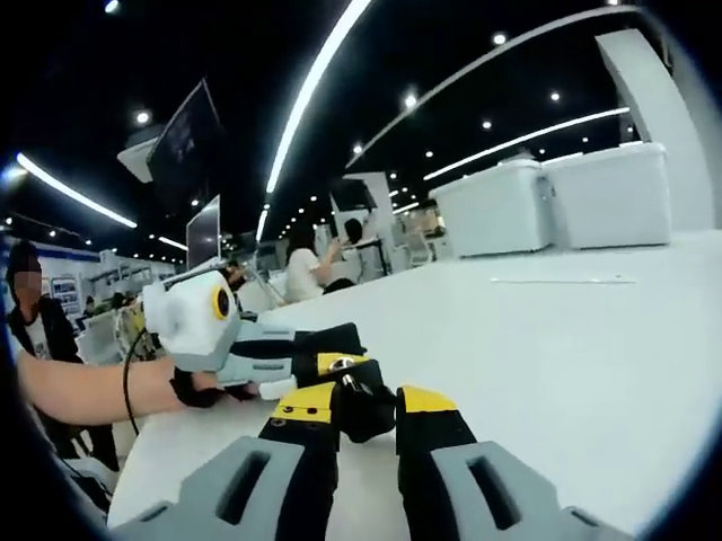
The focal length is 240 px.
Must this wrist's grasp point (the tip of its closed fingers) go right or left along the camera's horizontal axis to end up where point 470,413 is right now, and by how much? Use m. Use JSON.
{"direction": "right", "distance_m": 0.053}

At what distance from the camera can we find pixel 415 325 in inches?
12.40

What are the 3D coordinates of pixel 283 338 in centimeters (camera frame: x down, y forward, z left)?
(6.2, 20.6, 8.2)

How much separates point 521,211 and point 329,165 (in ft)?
15.09

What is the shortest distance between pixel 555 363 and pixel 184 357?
0.28 meters

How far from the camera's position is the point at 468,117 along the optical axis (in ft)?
11.27

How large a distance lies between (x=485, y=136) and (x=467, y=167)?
88.8cm

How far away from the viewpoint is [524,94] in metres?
2.52

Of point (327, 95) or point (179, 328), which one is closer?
point (179, 328)

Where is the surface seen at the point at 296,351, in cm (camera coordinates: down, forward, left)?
(6.9, 19.2, 6.5)

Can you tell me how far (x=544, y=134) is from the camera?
11.426ft

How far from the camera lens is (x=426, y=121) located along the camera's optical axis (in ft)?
11.71

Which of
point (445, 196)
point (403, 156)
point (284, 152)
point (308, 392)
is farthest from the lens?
point (403, 156)

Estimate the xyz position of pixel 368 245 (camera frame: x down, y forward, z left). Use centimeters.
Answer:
(-24.4, 217.5, 2.8)

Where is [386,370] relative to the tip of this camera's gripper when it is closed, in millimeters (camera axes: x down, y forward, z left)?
(39, 86, -3)

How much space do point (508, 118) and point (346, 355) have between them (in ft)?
16.78

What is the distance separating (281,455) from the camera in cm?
5.0

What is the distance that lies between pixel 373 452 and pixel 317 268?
1.71m

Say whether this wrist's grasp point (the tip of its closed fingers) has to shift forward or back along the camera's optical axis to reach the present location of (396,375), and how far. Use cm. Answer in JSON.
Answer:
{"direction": "forward", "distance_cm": 7.1}

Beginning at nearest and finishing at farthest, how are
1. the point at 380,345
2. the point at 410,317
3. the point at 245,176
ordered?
the point at 380,345 → the point at 410,317 → the point at 245,176

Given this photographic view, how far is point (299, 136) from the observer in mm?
3306

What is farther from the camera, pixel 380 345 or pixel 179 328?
pixel 380 345

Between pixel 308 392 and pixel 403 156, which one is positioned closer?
pixel 308 392

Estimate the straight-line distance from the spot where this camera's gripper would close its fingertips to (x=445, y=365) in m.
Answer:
0.09

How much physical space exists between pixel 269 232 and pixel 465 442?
225.02 inches

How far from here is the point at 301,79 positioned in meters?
1.99

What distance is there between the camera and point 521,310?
256 mm
